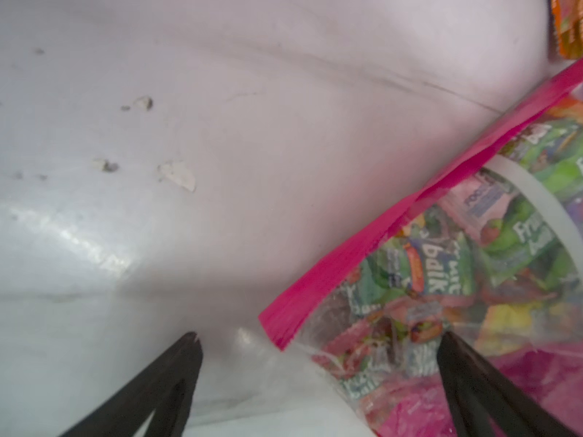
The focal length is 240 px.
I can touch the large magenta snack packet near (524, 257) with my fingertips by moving 86 millimetres right, 25 millimetres up and 21 millimetres forward.
